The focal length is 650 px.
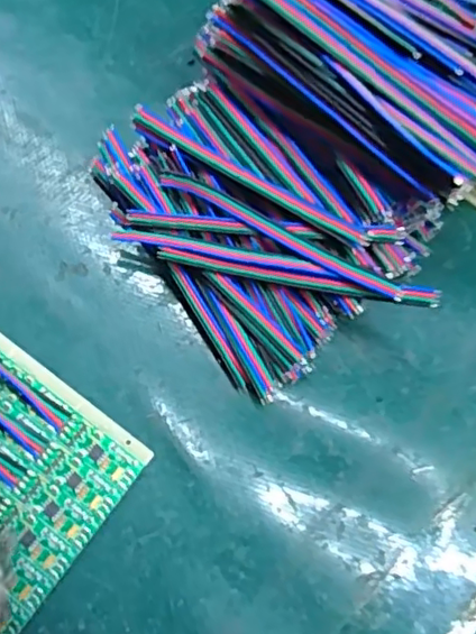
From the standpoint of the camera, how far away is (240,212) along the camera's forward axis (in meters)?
0.234

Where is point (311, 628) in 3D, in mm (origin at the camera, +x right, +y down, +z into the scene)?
(24, 104, 220)

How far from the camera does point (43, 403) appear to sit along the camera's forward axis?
0.762 ft

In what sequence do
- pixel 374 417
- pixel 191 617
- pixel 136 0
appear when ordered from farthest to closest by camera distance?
pixel 136 0
pixel 374 417
pixel 191 617

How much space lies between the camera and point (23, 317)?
24.1 centimetres

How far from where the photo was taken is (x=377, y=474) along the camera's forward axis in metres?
0.236

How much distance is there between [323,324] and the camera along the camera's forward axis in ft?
0.790

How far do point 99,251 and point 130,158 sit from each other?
0.038 metres

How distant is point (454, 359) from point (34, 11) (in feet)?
0.757

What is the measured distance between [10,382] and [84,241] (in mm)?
61

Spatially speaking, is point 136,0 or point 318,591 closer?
point 318,591

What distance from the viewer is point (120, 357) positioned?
24.1 centimetres

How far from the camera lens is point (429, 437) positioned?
0.241m

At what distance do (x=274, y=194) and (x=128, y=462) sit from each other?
0.357 ft

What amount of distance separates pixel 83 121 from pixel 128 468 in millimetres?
143

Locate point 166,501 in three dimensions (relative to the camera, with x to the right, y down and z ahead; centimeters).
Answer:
(-2.6, 6.4, 22.7)

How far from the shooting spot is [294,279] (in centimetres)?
23.2

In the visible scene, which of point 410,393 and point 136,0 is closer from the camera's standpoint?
point 410,393

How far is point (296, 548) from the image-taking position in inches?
8.94

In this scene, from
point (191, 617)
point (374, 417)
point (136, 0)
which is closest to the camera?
point (191, 617)

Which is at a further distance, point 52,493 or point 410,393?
point 410,393

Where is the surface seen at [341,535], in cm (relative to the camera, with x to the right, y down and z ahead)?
(3.5, 7.6, 22.9)

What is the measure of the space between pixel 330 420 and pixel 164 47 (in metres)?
0.174
